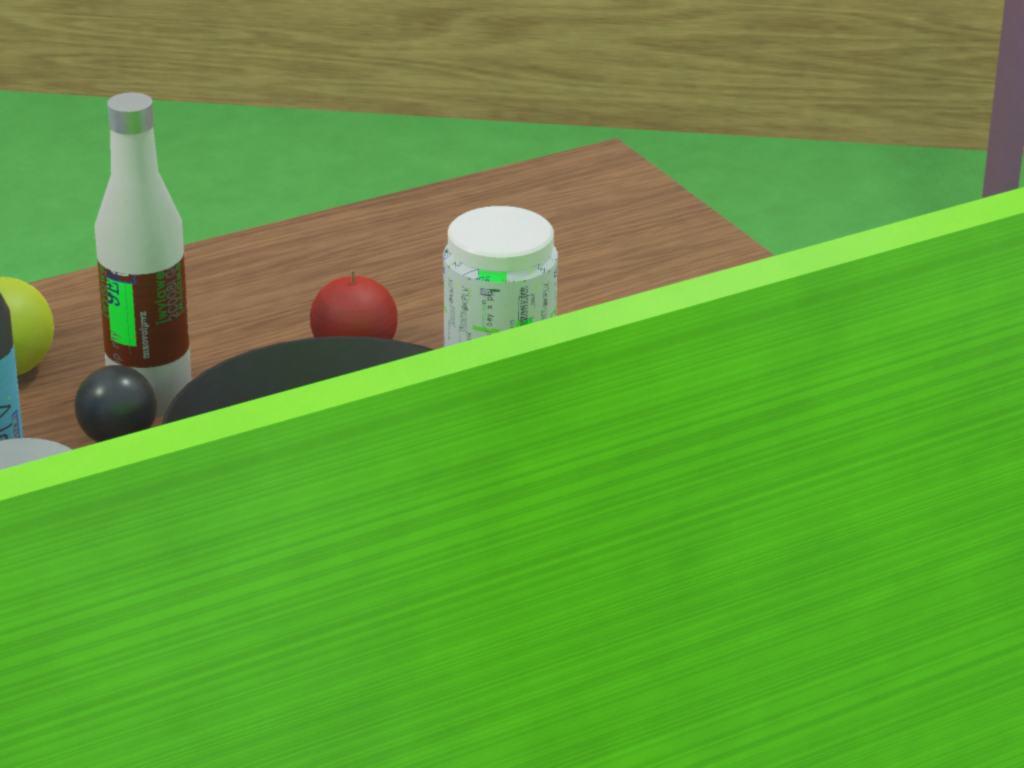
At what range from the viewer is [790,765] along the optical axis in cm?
133.4

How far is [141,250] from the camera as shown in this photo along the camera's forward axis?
1.821 meters

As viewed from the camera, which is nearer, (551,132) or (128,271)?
(128,271)

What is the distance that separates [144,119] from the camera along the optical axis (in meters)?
1.790

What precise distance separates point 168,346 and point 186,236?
2.264 m

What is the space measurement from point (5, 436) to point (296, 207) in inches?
96.66

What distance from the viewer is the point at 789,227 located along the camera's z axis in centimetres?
415.5

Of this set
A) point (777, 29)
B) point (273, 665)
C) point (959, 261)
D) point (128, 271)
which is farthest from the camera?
point (777, 29)

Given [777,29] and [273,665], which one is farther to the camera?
[777,29]

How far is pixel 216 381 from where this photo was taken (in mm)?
1859

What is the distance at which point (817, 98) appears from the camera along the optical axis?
438.0cm

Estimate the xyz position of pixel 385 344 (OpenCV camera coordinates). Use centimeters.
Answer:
(-9.0, -2.8, 189.5)

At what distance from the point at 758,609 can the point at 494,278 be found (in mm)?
624

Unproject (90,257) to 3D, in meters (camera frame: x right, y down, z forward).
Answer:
(-0.640, -0.192, 4.047)

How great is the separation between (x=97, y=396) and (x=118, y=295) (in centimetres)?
7.4

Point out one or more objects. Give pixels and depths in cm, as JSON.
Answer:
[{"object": "ball", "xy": [114, 403], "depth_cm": 181.9}]

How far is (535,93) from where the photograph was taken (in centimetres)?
443.4

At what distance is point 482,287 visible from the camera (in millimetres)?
1854
